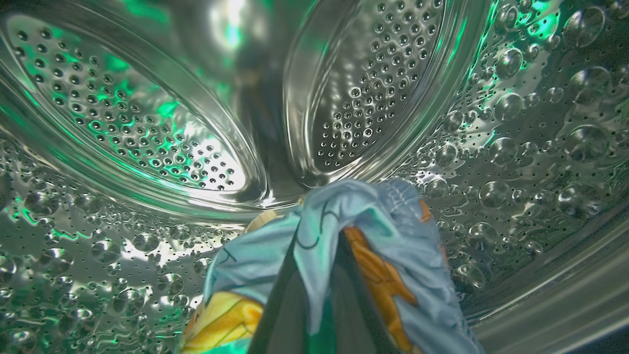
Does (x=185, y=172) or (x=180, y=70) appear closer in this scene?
(x=180, y=70)

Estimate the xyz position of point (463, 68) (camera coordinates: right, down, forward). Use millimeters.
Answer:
(168, -135, 264)

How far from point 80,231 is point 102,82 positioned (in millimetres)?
158

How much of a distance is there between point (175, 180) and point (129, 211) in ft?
0.230

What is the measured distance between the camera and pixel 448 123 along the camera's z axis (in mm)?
278

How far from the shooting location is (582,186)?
15.6 centimetres

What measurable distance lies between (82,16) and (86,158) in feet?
0.556

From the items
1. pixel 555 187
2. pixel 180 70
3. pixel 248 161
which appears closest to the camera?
pixel 555 187

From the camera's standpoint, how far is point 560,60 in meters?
0.173

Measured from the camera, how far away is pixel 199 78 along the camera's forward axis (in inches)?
9.41

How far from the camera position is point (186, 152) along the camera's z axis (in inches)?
12.48

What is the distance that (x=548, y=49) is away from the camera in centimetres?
18.1

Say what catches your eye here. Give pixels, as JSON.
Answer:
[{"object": "clothes", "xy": [398, 231]}]

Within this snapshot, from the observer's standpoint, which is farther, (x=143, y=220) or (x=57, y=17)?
(x=143, y=220)

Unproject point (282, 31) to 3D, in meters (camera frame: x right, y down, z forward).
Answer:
(-0.030, -0.147, 0.223)

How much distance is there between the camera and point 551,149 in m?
0.180

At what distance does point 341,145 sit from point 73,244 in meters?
0.326

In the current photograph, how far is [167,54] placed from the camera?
0.722 feet
